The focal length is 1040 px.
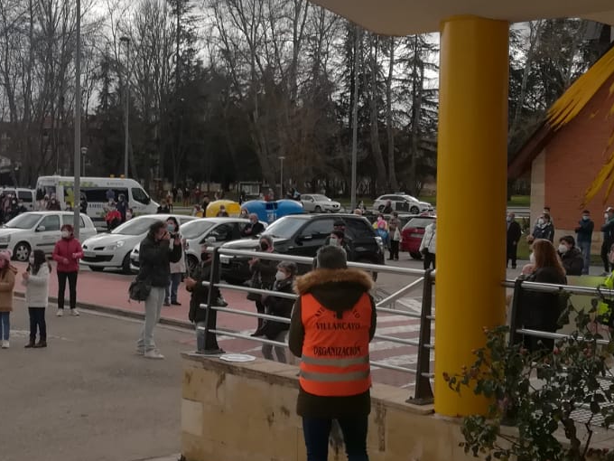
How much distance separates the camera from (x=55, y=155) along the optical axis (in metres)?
64.3

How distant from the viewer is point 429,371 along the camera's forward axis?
22.5ft

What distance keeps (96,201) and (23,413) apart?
103 feet

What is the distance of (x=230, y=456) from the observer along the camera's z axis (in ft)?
25.7

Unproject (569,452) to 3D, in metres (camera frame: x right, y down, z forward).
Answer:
(1.20, 1.03, 5.00)

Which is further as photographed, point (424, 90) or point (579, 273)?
point (424, 90)

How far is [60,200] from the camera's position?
41.1 metres

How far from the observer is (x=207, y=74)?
74683mm

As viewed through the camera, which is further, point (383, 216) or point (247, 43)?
point (247, 43)

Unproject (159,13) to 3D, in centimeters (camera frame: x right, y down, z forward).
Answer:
(-1067, -1568, 7397)

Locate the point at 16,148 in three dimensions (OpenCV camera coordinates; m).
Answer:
(-17.69, -4.98, 61.87)

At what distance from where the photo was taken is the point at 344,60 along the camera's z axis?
62.0m

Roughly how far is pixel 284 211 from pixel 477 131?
91.6ft

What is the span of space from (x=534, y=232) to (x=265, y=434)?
23369mm

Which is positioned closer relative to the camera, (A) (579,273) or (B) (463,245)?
(B) (463,245)

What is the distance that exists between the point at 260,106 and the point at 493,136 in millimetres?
58310

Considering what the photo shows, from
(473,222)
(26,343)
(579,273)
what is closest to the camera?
(473,222)

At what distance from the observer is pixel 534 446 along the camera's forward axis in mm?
5103

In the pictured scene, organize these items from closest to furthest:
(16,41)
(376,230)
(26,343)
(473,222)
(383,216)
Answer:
(473,222) < (26,343) < (376,230) < (383,216) < (16,41)

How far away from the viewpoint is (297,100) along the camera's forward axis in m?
61.7

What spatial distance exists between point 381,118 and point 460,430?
6270 centimetres

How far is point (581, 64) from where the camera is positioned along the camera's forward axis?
4417 centimetres

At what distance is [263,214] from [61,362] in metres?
21.8
